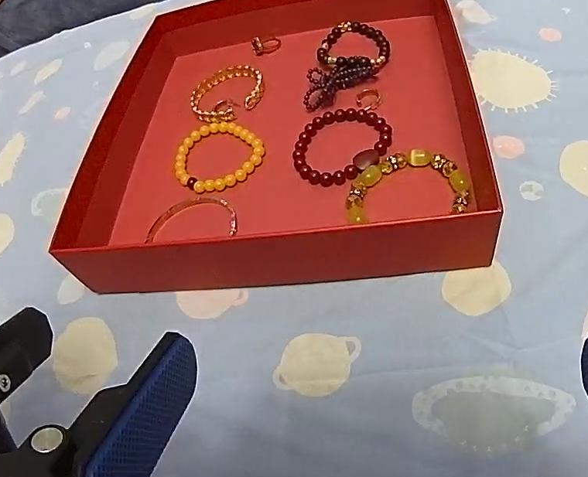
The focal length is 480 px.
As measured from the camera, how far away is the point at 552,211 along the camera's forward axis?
23.7 centimetres

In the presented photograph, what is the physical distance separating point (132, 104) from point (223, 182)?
11.2cm

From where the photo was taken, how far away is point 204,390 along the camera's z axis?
240 millimetres

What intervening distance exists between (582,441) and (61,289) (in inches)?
12.62

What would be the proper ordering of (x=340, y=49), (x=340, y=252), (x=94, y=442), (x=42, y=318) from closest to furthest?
(x=94, y=442) < (x=42, y=318) < (x=340, y=252) < (x=340, y=49)

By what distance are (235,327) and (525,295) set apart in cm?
15.2

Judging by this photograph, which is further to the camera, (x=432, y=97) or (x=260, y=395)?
(x=432, y=97)

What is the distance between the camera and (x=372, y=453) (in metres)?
0.201

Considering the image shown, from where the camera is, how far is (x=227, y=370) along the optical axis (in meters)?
0.243

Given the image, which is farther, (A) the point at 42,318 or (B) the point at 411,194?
(B) the point at 411,194

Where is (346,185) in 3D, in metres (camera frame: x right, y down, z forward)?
(0.031, -0.031, 0.285)

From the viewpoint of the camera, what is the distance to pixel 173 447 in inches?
8.94

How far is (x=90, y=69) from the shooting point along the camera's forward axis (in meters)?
0.459

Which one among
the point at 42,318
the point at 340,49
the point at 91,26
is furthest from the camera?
the point at 91,26

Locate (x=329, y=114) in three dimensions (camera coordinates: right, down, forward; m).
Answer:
(0.022, -0.083, 0.314)

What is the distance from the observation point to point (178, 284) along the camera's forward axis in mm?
268

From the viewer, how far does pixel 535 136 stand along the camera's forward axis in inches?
10.51

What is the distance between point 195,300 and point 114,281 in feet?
0.170

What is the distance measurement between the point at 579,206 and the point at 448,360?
0.116 m

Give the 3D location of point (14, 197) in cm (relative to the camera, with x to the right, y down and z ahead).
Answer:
(-25.3, -3.1, 37.6)

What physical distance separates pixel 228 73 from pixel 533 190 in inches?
9.93

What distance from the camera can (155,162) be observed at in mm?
342

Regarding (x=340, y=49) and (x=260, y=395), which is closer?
(x=260, y=395)
